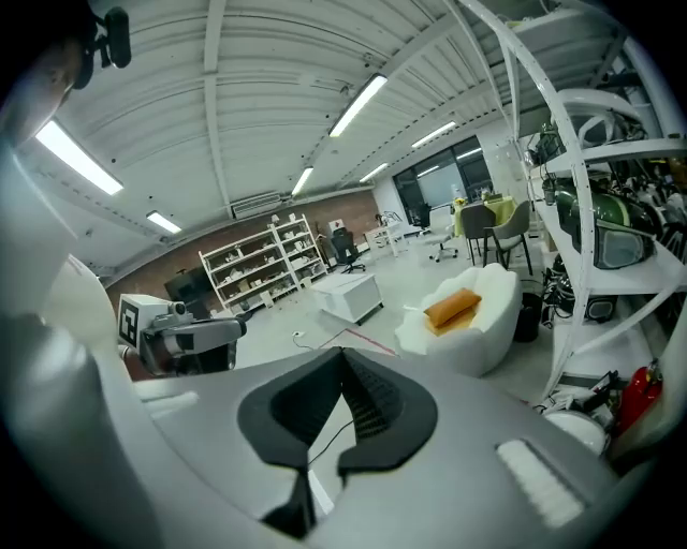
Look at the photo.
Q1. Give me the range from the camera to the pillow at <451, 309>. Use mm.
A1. 901

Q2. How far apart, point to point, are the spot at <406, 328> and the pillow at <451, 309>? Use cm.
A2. 32.4

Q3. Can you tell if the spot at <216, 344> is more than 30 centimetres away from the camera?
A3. No

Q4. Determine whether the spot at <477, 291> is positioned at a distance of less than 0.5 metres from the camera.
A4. No

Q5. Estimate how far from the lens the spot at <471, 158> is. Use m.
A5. 3.462

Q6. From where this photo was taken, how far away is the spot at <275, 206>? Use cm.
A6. 438.4

